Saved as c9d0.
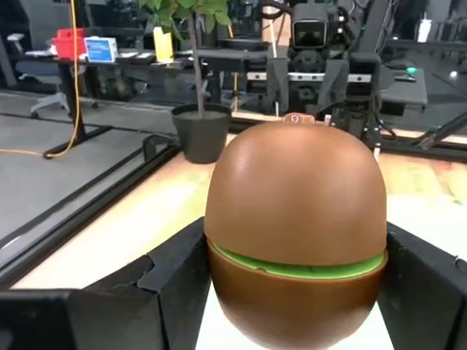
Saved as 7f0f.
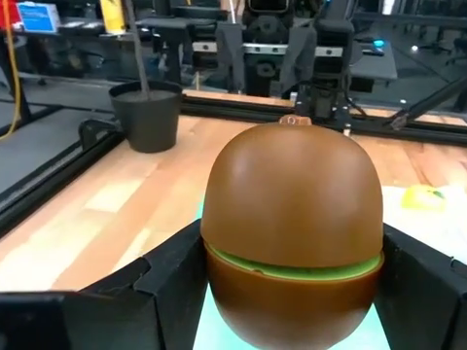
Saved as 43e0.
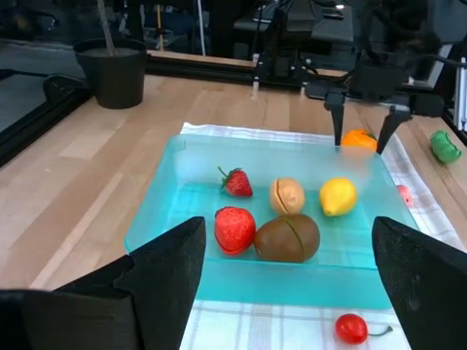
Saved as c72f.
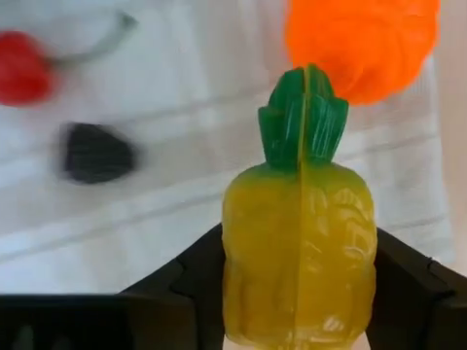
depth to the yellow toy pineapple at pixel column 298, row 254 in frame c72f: 6.9 cm
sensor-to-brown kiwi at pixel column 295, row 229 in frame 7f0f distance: 6.8 cm
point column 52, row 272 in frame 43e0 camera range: 30.7 cm
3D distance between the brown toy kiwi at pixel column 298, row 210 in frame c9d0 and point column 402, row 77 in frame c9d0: 128.2 cm
